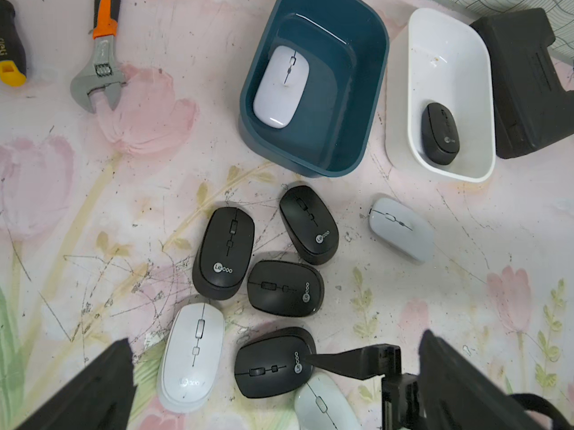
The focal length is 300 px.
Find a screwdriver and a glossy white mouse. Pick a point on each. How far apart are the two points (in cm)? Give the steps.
Screwdriver: pixel (7, 49), depth ≈ 29.8 cm
Glossy white mouse: pixel (330, 423), depth ≈ 33.9 cm
Gap in the image plane ≈ 50.0 cm
Depth gap = 33.9 - 29.8 = 4.1 cm
Straight-line distance = sqrt(gap in the image plane^2 + depth gap^2) = sqrt(50.0^2 + 4.1^2) = 50.2 cm
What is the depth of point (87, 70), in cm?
33.3
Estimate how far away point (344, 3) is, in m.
0.419
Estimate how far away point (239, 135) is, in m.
0.392
